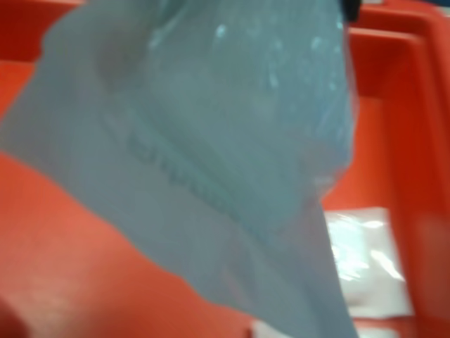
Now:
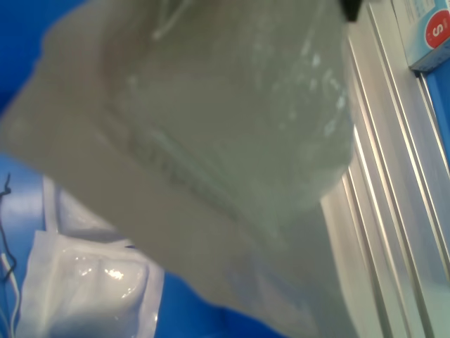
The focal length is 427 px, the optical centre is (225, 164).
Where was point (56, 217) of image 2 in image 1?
out of view
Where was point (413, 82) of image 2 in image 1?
out of view
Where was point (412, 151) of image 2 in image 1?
out of view
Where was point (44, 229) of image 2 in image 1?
out of view
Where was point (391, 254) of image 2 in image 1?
out of view
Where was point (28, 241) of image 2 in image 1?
out of view
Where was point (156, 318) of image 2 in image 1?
out of view
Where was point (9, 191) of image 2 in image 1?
out of view
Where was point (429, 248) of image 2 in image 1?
out of view
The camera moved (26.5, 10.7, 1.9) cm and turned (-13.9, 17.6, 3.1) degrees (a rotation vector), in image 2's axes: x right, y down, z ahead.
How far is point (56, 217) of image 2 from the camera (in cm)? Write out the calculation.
In image 1: out of view, so can't triangulate
Depth by eye ≈ 27.1 cm
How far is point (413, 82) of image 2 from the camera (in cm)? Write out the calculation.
In image 1: out of view, so can't triangulate
Depth by eye ≈ 44.8 cm
